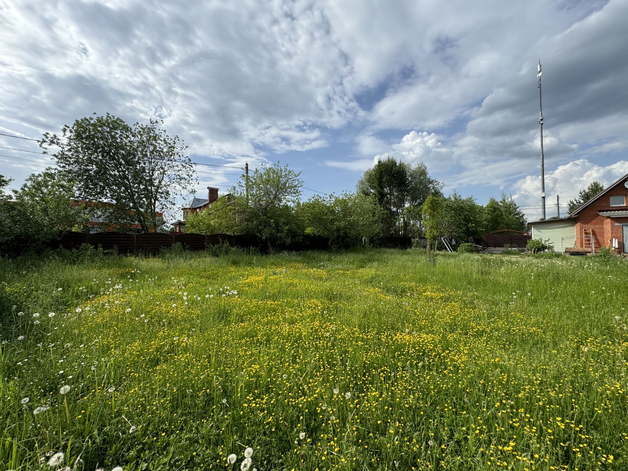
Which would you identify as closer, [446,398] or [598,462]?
[598,462]

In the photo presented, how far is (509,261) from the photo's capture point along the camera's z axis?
11.4 meters

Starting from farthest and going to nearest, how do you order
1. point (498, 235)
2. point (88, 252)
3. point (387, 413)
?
point (498, 235) → point (88, 252) → point (387, 413)

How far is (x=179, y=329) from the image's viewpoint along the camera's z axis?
3551 millimetres

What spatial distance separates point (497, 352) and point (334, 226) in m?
15.8

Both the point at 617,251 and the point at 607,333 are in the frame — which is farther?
the point at 617,251

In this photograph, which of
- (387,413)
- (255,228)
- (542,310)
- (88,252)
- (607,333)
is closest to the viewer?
(387,413)

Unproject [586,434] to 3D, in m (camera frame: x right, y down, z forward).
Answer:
(2.15, 1.57, 1.84)

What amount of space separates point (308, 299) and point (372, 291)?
6.04ft

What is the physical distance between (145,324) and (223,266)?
623cm

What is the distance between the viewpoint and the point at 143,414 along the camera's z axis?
1.94 m

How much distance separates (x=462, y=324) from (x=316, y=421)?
3109 mm

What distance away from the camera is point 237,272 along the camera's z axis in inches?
334

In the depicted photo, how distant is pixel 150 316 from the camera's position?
158 inches

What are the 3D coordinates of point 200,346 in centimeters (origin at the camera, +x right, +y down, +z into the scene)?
(-146, 143, 301)

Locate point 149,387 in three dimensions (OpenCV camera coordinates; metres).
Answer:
(-1.60, 1.47, 2.26)

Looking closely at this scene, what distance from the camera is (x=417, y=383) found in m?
2.41

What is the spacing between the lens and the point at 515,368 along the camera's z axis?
259 centimetres

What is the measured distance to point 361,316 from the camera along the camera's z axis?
4.16 meters

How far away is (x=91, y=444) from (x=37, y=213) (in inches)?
488

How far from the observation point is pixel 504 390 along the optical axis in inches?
89.0

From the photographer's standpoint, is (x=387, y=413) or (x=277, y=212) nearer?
(x=387, y=413)

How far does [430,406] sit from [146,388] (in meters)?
2.68
